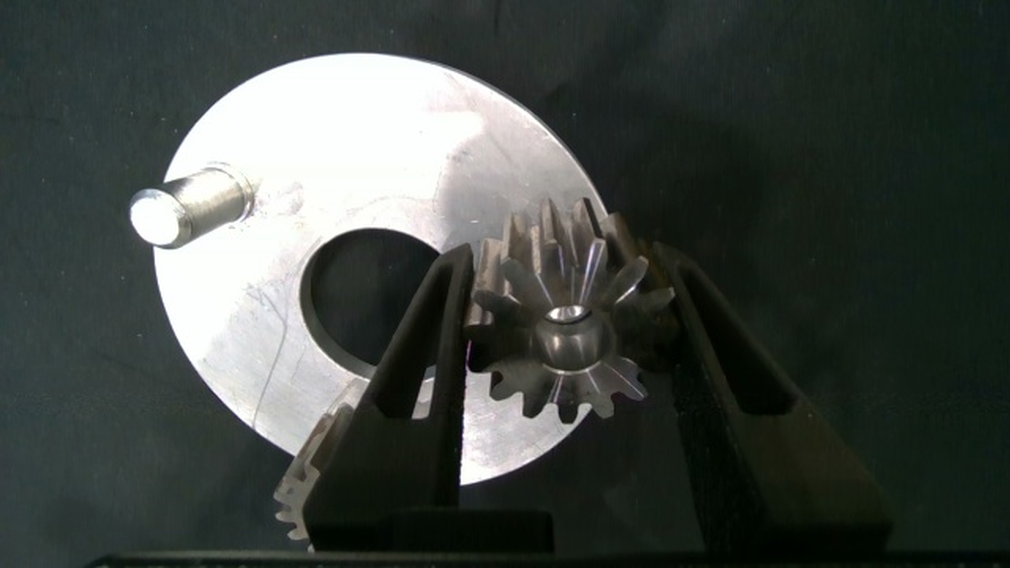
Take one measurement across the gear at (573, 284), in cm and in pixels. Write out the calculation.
Real size ≈ 4.1 cm
Edge pixels: (550, 402), (589, 208)
Size in pixels = √((589 − 550)² + (402 − 208)²) = 198 px
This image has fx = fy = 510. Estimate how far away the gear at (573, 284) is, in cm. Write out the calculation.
Depth = focal length × real size ÷ size in pixels = 510 × 4.1 ÷ 198 = 10.6 cm
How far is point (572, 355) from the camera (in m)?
0.10
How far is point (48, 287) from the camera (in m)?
0.16
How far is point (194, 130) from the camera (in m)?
0.13
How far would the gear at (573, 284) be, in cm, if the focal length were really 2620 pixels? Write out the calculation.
Depth = focal length × real size ÷ size in pixels = 2620 × 4.1 ÷ 198 = 54.3 cm
